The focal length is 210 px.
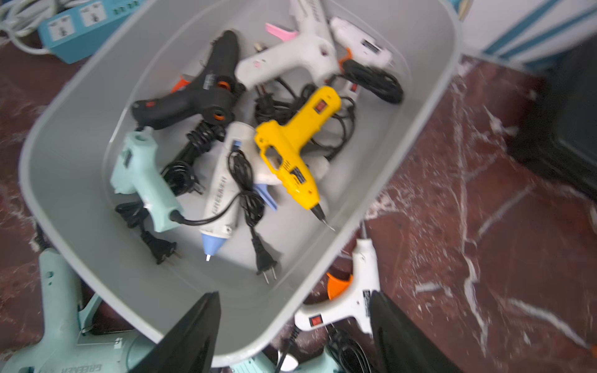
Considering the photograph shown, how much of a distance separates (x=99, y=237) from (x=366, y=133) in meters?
0.352

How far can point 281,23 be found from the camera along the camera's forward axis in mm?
335

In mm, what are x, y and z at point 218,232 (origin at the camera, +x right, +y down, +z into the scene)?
(-89, 53, 248)

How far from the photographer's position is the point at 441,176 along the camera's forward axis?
0.305m

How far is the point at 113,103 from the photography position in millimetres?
267

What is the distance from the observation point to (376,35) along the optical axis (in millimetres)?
319

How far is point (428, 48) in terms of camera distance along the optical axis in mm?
271

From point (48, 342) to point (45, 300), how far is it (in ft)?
0.146

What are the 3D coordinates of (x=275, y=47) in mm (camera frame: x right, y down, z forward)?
(-24, -175, 288)

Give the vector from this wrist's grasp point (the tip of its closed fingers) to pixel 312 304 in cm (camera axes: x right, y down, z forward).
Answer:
(2.5, 10.0, 18.5)

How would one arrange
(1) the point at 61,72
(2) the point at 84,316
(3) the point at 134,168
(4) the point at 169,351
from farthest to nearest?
(1) the point at 61,72
(2) the point at 84,316
(3) the point at 134,168
(4) the point at 169,351

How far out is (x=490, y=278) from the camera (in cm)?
28.2

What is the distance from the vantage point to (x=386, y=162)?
0.219m

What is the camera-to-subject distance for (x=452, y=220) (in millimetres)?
295

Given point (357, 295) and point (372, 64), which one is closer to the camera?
point (357, 295)

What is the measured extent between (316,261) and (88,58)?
0.456 m

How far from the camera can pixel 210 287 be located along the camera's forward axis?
268mm

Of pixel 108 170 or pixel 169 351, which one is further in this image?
pixel 108 170

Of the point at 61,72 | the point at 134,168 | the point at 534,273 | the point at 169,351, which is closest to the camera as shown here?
the point at 169,351

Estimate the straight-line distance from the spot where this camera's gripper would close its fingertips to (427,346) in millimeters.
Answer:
51

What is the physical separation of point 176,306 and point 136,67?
0.901 ft

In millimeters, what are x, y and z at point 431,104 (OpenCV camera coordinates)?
(148, -79, 224)

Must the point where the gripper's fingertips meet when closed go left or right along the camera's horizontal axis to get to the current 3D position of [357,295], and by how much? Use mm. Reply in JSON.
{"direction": "right", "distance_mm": 80}

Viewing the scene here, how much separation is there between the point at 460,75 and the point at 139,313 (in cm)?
50.9

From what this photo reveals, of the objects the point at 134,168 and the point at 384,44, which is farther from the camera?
the point at 384,44

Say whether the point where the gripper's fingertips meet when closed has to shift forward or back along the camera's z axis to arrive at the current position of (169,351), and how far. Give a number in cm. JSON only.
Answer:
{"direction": "back", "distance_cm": 3.3}

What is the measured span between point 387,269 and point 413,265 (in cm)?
3.7
